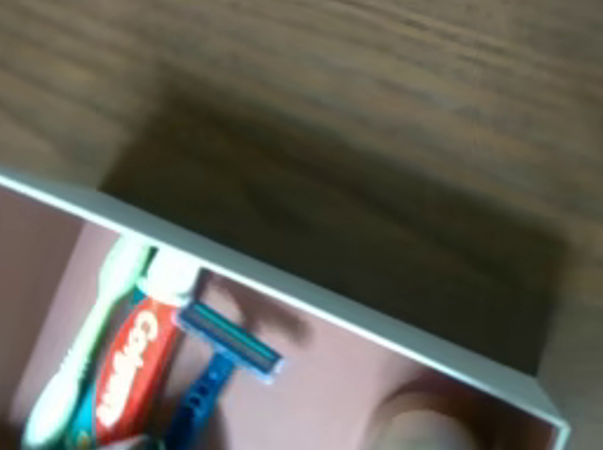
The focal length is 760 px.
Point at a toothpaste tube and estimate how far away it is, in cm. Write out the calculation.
Pixel: (111, 408)
Opposite edges: (108, 345), (164, 369)
Size in the image = √((164 − 108)² + (369 − 345)²) = 61 px
Physical size ≈ 2.2 cm
Distance = focal length × physical size / size in the image = 760 × 2.2 / 61 = 27.4 cm
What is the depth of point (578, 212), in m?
0.288
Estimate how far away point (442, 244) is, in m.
0.293
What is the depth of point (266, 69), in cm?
30.0
